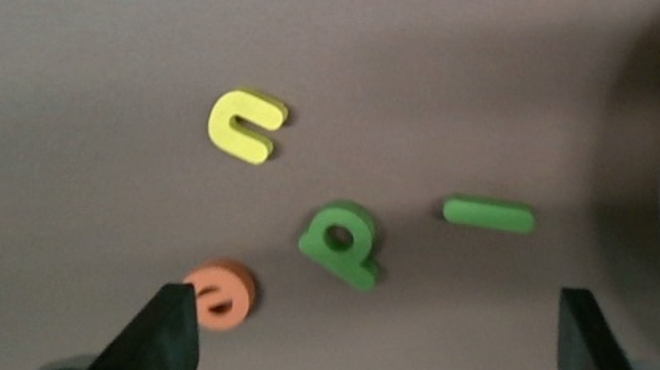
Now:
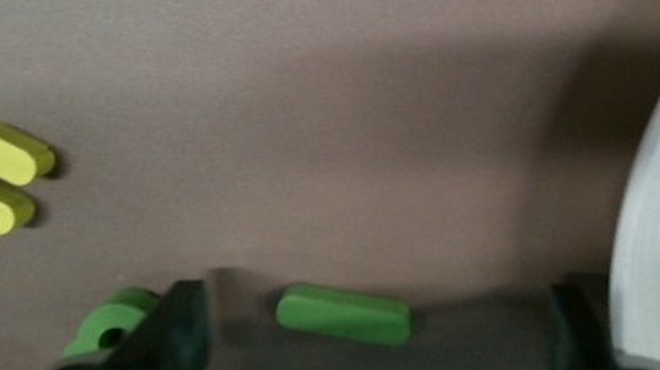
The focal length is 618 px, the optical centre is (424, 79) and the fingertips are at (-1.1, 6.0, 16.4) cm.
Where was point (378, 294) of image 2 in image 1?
[509, 198]
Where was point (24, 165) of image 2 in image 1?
[276, 116]
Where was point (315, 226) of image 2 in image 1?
[466, 153]
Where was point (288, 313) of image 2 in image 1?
[451, 212]
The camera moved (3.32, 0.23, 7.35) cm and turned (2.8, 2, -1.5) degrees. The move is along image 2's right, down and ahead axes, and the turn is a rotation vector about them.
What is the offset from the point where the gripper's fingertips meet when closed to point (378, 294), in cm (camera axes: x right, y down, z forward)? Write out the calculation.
Same point in image 1: (509, 198)
Lens distortion: small
Without the rotation = (509, 198) rotated by (-2.8, -2, 1.5) degrees = (484, 231)
Disparity in x = 484 - 378 = 106 px
Pixels from centre = 484 - 424 = 60 px
Depth = (focal length * move right - pixels from centre * move ahead) / disparity = (618 * 3.32 - 60 * 7.35) / 106 = (2051.76 - 441) / 106 = 1610.76 / 106 = 15.2 cm
Right of the camera = (x - centre x) * depth / focal length = (378 - 424) * 15.2 / 618 = -1.1 cm
Down from the camera = (y - centre y) * depth / focal length = (294 - 79) * 15.2 / 618 = 5.3 cm
Offset = (right, down, depth) - fingertips = (-1.1, 5.3, 15.2) - (-1.1, 6.0, 16.4) = (0.0, -0.7, -1.2) cm
Would the fingertips close on that exact spot? yes
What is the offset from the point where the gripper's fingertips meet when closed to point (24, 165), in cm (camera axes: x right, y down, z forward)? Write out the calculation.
Same point in image 1: (276, 116)
Lens distortion: small
Without the rotation = (276, 116) rotated by (-2.8, -2, 1.5) degrees = (251, 143)
Disparity in x = 251 - 24 = 227 px
Pixels from centre = 251 - 424 = -173 px
Depth = (focal length * move right - pixels from centre * move ahead) / disparity = (618 * 3.32 - (-173) * 7.35) / 227 = (2051.76 - (-1271.55)) / 227 = 3323.31 / 227 = 14.6 cm
Right of the camera ≈ -9.6 cm
Down from the camera ≈ 2.1 cm
Offset = (right, down, depth) - fingertips = (-9.6, 2.1, 14.6) - (-1.1, 6.0, 16.4) = (-8.5, -3.9, -1.8) cm
Would the fingertips close on that exact spot? no
